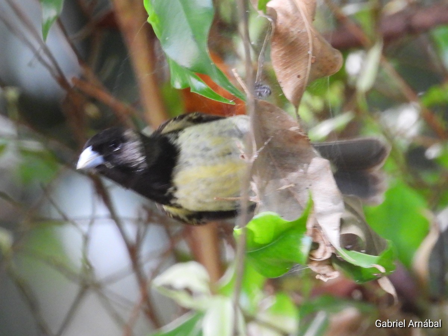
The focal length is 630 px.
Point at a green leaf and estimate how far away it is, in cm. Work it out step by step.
Position in the image: (401, 220)
Opposite edges: (392, 186), (410, 266)
Size in the image = sqrt((410 - 392)**2 + (266 - 186)**2) = 82 px
Actual size ~ 3.4 cm
Depth = focal length * actual size / size in the image = 630 * 3.4 / 82 = 26.1 cm
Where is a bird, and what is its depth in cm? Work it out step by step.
Position in the image: (210, 164)
Opposite edges: (78, 161), (378, 166)
Size in the image = sqrt((378 - 78)**2 + (166 - 161)**2) = 300 px
Actual size ~ 9.9 cm
Depth = focal length * actual size / size in the image = 630 * 9.9 / 300 = 20.8 cm
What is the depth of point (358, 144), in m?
0.20
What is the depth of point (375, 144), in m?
0.20
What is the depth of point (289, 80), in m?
0.16
